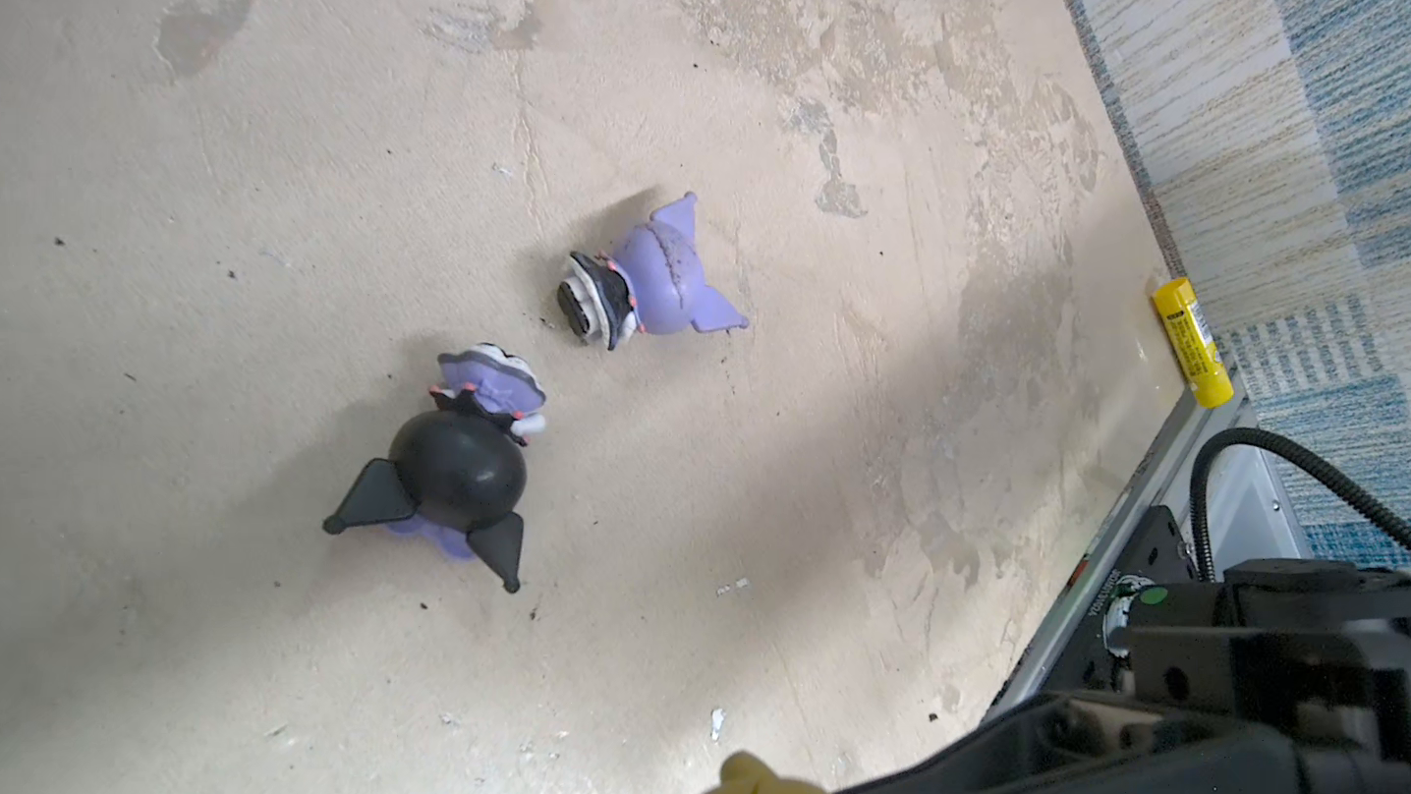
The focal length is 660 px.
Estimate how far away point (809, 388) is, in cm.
30.5
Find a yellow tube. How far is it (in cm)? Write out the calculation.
Pixel: (1191, 343)
Endpoints: (1167, 283), (1218, 407)
Span in pixels = sqrt((1218 - 1167)^2 + (407 - 283)^2) = 134 px
Real span: about 10.0 cm
Distance from the camera = focal length * real span / span in pixels = 660 * 10.0 / 134 = 49.3 cm
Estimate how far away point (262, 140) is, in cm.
19.7
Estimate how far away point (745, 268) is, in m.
0.292
